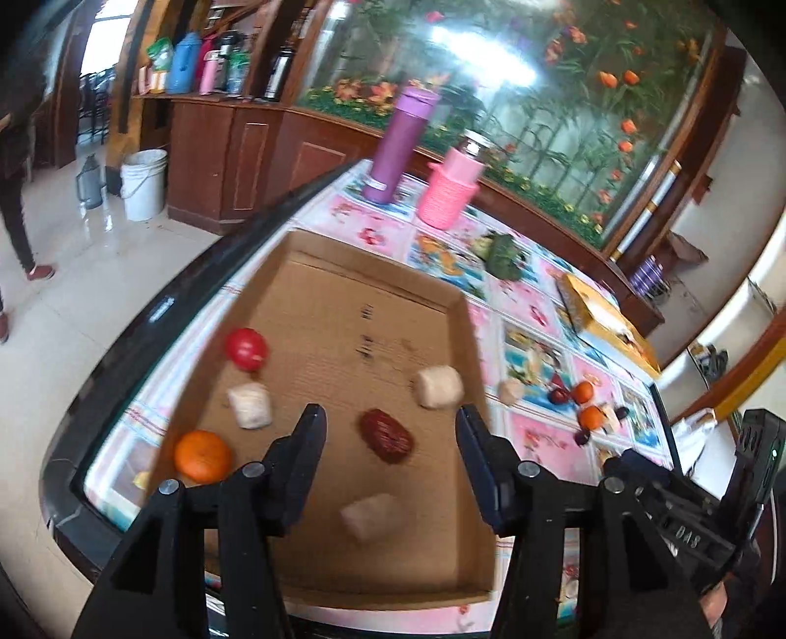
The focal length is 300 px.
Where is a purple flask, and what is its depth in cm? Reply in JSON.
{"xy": [400, 143], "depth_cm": 42.9}
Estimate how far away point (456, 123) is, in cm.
112.6
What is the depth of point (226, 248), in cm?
29.1
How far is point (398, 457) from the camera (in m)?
0.193
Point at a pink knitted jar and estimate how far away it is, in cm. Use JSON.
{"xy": [449, 194], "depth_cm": 47.0}
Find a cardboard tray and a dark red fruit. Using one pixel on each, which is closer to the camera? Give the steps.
Cardboard tray: at (378, 275), depth ≈ 32.5 cm
Dark red fruit: at (387, 435), depth ≈ 19.3 cm
Comparison: 19.3 < 32.5
Closer to the camera: dark red fruit
